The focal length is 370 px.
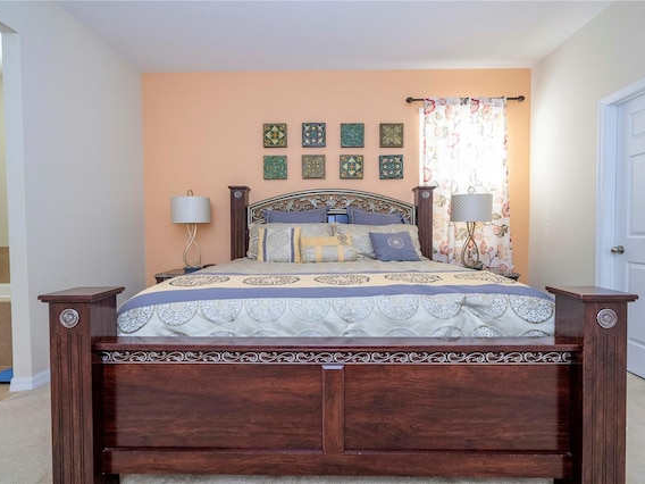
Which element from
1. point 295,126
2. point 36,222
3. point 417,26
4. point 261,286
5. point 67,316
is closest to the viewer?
point 67,316

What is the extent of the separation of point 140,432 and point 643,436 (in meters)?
2.46

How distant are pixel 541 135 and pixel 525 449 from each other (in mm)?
3491

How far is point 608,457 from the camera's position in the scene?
4.56 feet

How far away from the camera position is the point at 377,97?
411 centimetres

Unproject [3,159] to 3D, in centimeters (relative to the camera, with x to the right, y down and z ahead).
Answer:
(-351, -91, 408)

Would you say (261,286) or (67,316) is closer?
(67,316)

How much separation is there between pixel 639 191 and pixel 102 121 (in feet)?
14.8

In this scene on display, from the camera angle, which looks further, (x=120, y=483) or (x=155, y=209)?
(x=155, y=209)

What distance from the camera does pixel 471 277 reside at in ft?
6.36

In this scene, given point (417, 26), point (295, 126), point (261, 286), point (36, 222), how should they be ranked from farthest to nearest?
1. point (295, 126)
2. point (417, 26)
3. point (36, 222)
4. point (261, 286)

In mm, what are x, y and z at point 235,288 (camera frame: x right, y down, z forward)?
(-402, 213, 1725)

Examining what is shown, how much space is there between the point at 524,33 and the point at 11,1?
13.0 ft

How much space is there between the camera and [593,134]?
3141mm

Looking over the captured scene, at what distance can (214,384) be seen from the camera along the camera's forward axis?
4.85 feet

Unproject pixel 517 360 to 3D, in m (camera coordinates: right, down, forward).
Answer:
(0.76, 0.46, 1.47)

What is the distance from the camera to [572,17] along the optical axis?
3110 millimetres

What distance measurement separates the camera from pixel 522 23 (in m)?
3.19

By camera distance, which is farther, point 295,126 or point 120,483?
point 295,126

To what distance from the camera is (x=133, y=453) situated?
148 cm

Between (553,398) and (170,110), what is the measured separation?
428cm

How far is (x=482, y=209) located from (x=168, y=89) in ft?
11.8

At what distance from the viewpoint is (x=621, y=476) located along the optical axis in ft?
4.55
